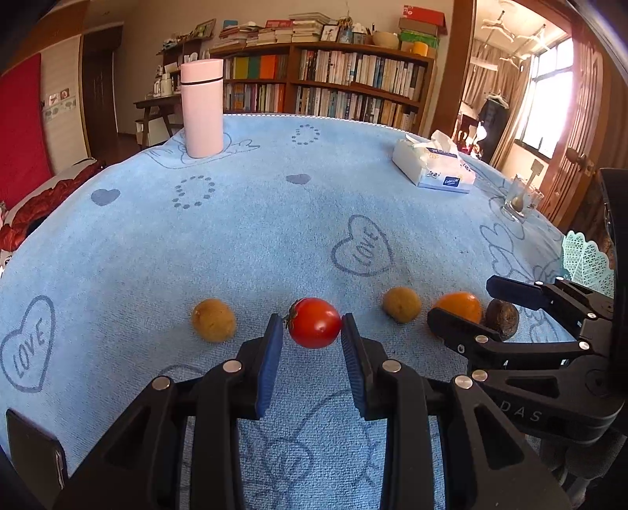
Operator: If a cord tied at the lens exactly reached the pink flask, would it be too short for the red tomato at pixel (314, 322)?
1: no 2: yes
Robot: 1
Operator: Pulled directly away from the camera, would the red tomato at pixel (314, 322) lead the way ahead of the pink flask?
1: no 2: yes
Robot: 1
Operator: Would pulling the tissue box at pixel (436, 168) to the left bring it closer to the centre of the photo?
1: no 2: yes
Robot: 2
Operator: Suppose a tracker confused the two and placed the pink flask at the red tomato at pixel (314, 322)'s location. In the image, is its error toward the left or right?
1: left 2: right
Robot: 2
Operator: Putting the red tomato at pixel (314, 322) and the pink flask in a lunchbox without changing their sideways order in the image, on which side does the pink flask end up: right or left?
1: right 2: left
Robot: 2
